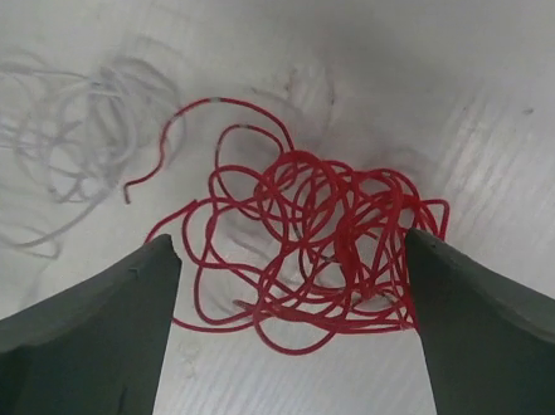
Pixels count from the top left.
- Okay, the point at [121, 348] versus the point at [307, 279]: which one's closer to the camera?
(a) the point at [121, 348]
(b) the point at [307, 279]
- (a)
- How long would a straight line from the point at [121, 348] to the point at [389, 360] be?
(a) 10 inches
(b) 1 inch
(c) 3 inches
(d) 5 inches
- (d)
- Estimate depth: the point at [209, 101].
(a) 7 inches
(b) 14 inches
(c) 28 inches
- (a)
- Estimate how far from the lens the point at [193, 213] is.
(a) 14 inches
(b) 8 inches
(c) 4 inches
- (b)
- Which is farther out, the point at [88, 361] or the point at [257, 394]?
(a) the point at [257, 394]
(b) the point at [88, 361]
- (a)
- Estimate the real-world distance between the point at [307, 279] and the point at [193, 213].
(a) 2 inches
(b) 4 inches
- (a)
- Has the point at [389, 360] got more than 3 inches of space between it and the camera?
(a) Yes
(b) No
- (a)
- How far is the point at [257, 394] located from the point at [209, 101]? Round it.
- 5 inches
